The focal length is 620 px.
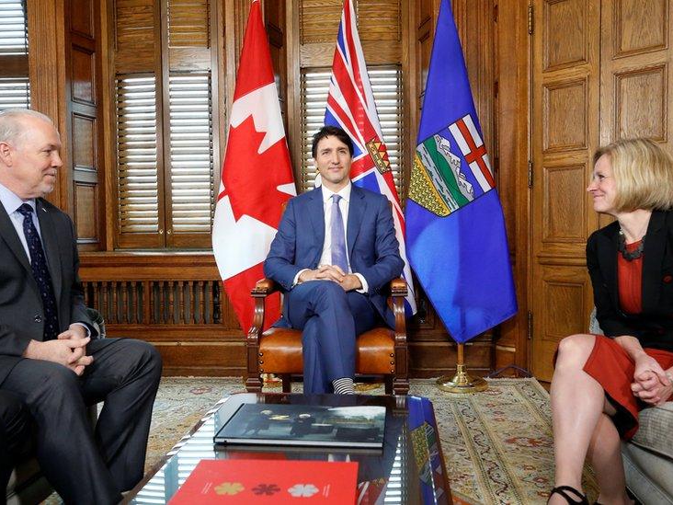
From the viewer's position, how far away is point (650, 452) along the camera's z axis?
1691 millimetres

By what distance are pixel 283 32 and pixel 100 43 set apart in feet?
4.02

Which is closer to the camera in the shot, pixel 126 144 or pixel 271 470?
pixel 271 470

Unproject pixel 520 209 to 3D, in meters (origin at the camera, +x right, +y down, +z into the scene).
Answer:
(1.09, -0.25, 3.70)

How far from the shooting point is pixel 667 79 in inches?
123

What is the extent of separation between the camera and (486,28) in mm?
3757

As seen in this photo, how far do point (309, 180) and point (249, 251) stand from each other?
0.80 m

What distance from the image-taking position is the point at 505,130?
3.75m

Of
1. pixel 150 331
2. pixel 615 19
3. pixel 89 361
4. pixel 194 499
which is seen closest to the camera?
pixel 194 499

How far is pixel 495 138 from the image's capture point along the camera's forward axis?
3803mm

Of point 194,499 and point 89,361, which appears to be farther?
point 89,361

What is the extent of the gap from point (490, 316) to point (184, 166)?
2.19m

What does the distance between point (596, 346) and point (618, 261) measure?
358 millimetres

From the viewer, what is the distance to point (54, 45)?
390 centimetres

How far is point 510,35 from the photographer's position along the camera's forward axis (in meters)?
3.70

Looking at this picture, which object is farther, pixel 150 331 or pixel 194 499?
pixel 150 331

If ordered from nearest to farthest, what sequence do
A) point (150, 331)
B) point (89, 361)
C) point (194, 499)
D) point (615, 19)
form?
point (194, 499), point (89, 361), point (615, 19), point (150, 331)

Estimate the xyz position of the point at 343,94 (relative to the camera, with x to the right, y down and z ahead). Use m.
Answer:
(0.04, -0.91, 3.58)

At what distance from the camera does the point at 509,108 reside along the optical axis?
373 cm

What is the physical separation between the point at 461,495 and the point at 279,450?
979mm

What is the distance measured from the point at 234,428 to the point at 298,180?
2.79 metres

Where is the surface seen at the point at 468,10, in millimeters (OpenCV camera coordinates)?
(794, -1457, 3773)

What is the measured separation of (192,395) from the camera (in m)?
3.48
